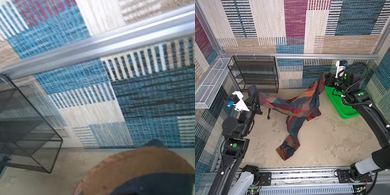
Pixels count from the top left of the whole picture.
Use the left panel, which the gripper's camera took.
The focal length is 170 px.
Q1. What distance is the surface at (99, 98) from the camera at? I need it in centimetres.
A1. 51.1 centimetres

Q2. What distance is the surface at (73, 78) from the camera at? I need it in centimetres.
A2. 48.5 centimetres

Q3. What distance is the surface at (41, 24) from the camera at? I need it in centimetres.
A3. 39.0 centimetres

